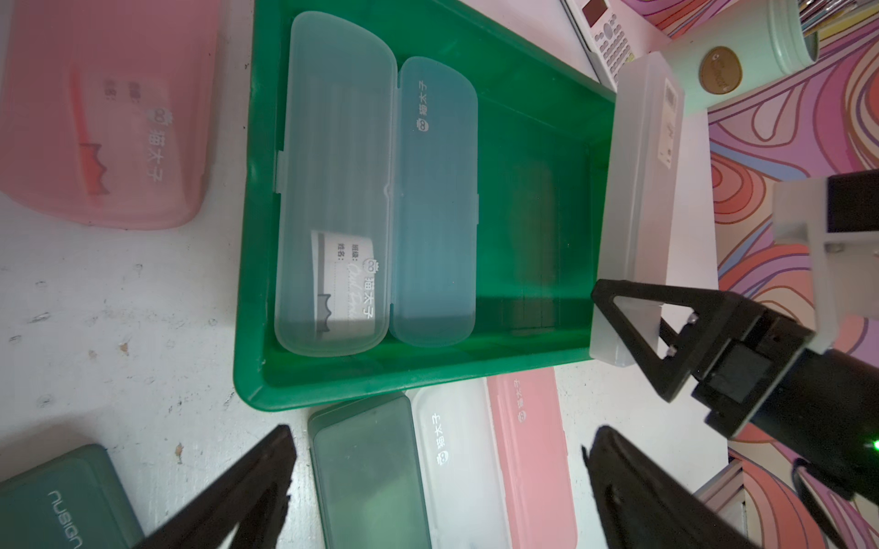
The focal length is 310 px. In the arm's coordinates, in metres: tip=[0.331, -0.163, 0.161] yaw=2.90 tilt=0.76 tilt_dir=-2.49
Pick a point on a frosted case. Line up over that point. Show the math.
Frosted case: at (333, 189)
Spot straight below the gripper: (361, 383)
Gap right in the image ≈ -0.010 m
Gap up in the image ≈ 0.112 m
Image right, in the arm's axes = (cos(yaw), sin(yaw)) = (cos(2.90), sin(2.90)) = (-0.971, 0.239)
Image up, in the arm's axes = (-sin(yaw), cos(yaw)) = (-0.239, -0.971)
Move = gap right × image right + gap up × image up = -0.010 × (-0.971, 0.239) + 0.112 × (-0.239, -0.971) = (-0.017, -0.111) m
Target = tip + move = (0.331, -0.163) + (-0.017, -0.111) = (0.314, -0.274) m
Length of the move = √((-0.017)² + (-0.111)²) = 0.112 m
Lined up before the move (within 0.02 m)? 0.112 ≥ 0.02, so no
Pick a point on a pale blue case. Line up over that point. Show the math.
Pale blue case: at (435, 200)
Spot straight below the gripper: (361, 383)
Gap right in the image ≈ 0.071 m
Gap up in the image ≈ 0.118 m
Image right, in the arm's axes = (cos(yaw), sin(yaw)) = (cos(2.90), sin(2.90)) = (-0.971, 0.239)
Image up, in the arm's axes = (-sin(yaw), cos(yaw)) = (-0.239, -0.971)
Move = gap right × image right + gap up × image up = 0.071 × (-0.971, 0.239) + 0.118 × (-0.239, -0.971) = (-0.097, -0.098) m
Target = tip + move = (0.331, -0.163) + (-0.097, -0.098) = (0.234, -0.261) m
Length of the move = √((-0.097)² + (-0.098)²) = 0.138 m
Lined up before the move (within 0.02 m)? 0.138 ≥ 0.02, so no
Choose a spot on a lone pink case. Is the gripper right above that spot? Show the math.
Lone pink case: at (105, 118)
Spot straight below the gripper: (361, 383)
Gap right in the image ≈ -0.120 m
Gap up in the image ≈ 0.126 m
Image right, in the arm's axes = (cos(yaw), sin(yaw)) = (cos(2.90), sin(2.90)) = (-0.971, 0.239)
Image up, in the arm's axes = (-sin(yaw), cos(yaw)) = (-0.239, -0.971)
Move = gap right × image right + gap up × image up = -0.120 × (-0.971, 0.239) + 0.126 × (-0.239, -0.971) = (0.086, -0.151) m
Target = tip + move = (0.331, -0.163) + (0.086, -0.151) = (0.417, -0.314) m
Length of the move = √(0.086² + (-0.151)²) = 0.174 m
Lined up (within 0.02 m)? 0.174 ≥ 0.02, so no
